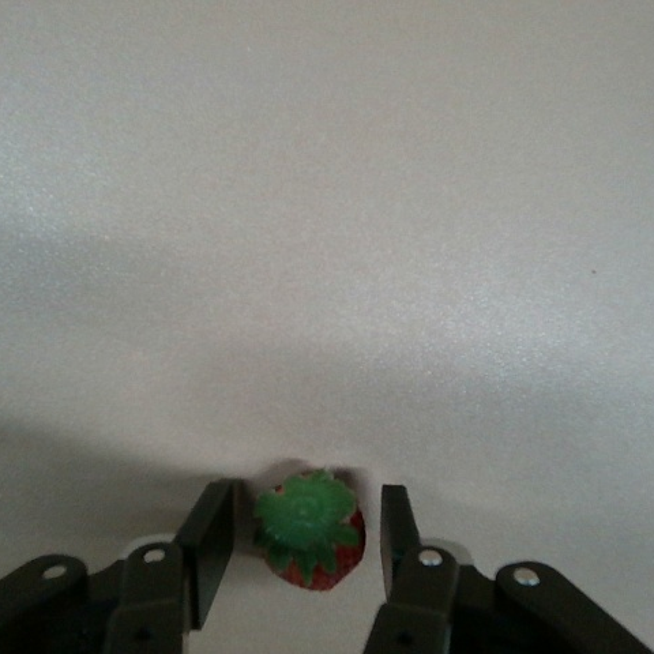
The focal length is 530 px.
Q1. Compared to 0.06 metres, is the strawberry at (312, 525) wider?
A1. No.

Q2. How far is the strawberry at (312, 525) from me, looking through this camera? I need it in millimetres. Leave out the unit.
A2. 150

